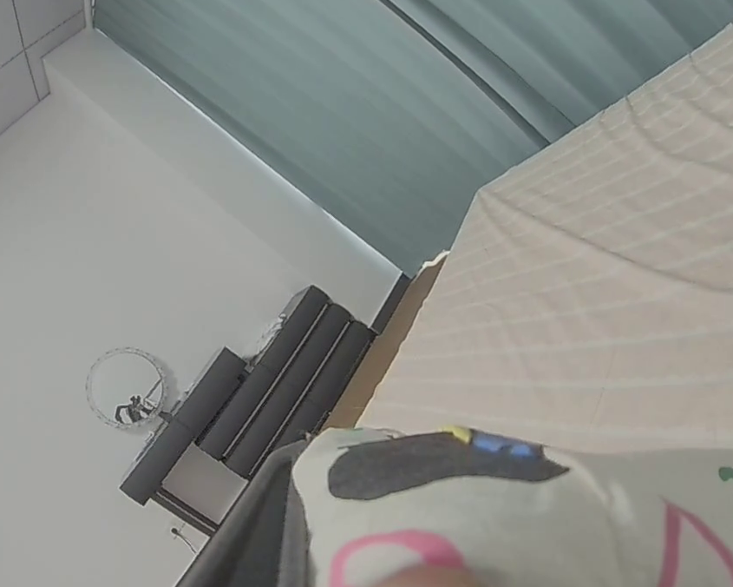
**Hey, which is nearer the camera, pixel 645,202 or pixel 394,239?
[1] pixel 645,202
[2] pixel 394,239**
1

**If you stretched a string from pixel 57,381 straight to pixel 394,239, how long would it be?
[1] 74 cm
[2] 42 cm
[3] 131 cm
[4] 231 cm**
4

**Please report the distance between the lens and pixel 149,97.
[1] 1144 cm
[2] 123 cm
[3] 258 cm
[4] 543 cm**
3

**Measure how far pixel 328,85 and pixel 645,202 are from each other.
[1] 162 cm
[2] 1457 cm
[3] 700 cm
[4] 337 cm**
1

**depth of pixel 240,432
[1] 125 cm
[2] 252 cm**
2

